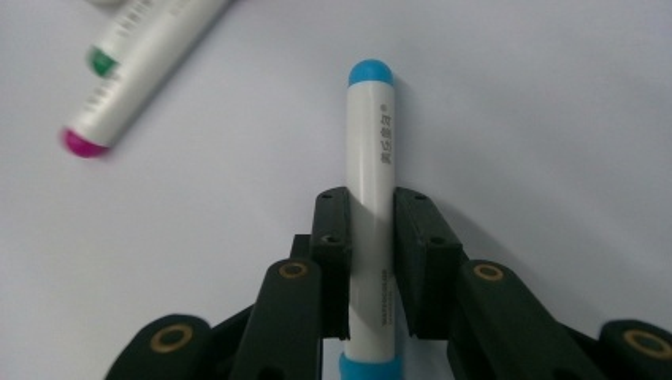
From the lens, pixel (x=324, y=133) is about 12.5 centimetres away.
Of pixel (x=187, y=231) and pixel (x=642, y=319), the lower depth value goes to pixel (x=642, y=319).
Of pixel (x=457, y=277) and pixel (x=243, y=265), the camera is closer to pixel (x=457, y=277).
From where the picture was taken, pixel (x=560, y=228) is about 10.5 centimetres away.
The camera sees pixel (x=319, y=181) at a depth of 12.3 centimetres.
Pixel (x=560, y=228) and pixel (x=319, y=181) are 7.8 centimetres apart.
